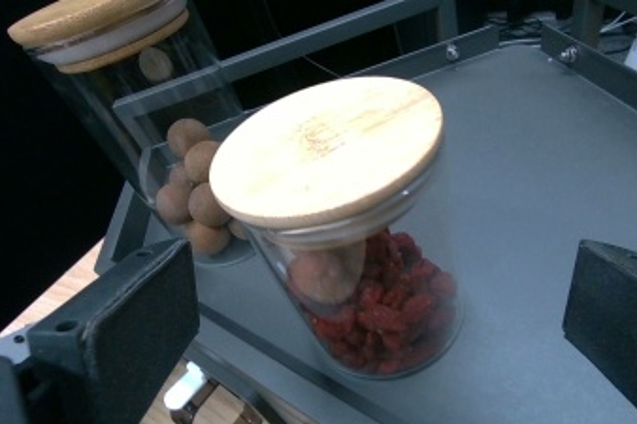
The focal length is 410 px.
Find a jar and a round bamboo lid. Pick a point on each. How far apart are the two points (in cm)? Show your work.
Jar: pixel (321, 174), depth ≈ 10.1 cm
Round bamboo lid: pixel (334, 146), depth ≈ 10.9 cm
Difference across the image ≈ 0.9 cm
Depth difference = 10.9 − 10.1 = 0.8 cm
Distance = √(difference across the image² + depth difference²) = √(0.9² + 0.8²) = 1.2 cm
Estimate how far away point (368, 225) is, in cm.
9.8
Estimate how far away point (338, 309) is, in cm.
12.4
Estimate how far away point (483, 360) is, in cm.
14.5
